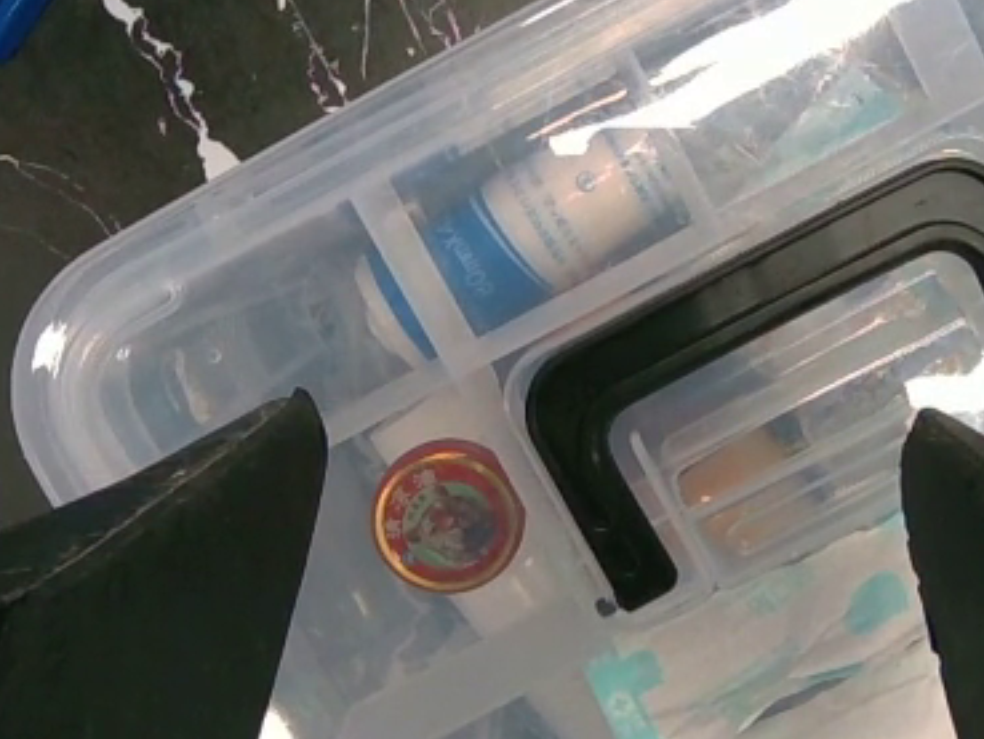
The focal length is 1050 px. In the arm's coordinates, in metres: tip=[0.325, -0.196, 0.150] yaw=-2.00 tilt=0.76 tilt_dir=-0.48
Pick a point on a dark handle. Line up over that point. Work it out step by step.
Dark handle: pixel (953, 206)
Spot straight below the gripper: (604, 427)
Error right in the image ≈ 0.050 m
Error up in the image ≈ 0.032 m
Image right, in the arm's axes = (cos(yaw), sin(yaw)) = (cos(-2.00), sin(-2.00)) = (-0.416, -0.909)
Image up, in the arm's axes = (-sin(yaw), cos(yaw)) = (0.909, -0.416)
Move = error right × image right + error up × image up = 0.050 × (-0.416, -0.909) + 0.032 × (0.909, -0.416) = (0.008, -0.059) m
Goal = tip + move = (0.325, -0.196) + (0.008, -0.059) = (0.333, -0.255) m
Length of the move = √(0.008² + (-0.059)²) = 0.060 m
Lined up already (within 0.02 m)? 0.060 ≥ 0.02, so no
